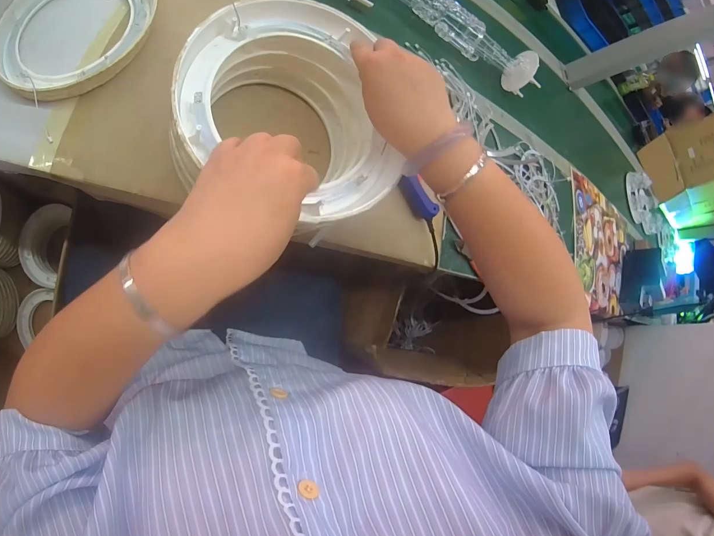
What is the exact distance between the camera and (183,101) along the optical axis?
0.24 m

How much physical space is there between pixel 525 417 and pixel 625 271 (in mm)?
940

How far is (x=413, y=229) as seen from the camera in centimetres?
47.0

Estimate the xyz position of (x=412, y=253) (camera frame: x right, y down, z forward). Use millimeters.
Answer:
(73, -19, 465)

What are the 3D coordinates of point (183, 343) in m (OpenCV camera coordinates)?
(-0.207, 0.094, 0.386)

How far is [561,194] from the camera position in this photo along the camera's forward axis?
67.0 centimetres

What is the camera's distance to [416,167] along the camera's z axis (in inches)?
10.72

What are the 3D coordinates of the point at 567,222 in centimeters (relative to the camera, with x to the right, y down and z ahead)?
(46.9, -9.2, 68.5)

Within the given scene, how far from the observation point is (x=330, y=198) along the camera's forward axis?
0.31 m

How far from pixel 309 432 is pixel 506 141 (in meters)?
0.63

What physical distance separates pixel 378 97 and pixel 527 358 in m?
0.24

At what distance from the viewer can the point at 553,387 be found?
217 mm

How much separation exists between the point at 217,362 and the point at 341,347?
304 millimetres

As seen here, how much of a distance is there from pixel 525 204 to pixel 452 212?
5.9cm

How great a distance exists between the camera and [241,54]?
0.29 meters

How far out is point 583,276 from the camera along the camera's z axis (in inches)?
28.14

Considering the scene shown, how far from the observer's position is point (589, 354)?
0.779 ft
